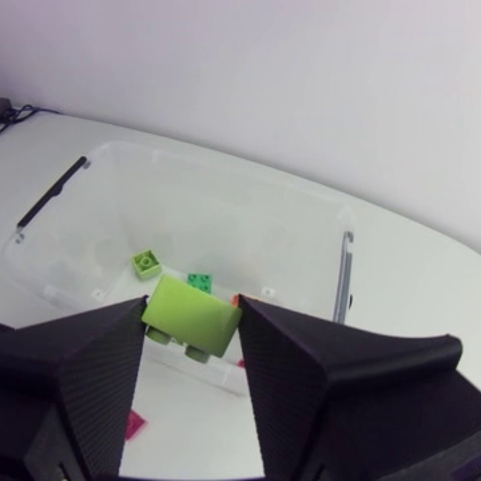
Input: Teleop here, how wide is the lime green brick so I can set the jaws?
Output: 2 cm
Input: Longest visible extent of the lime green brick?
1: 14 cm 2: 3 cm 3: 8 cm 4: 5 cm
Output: 2
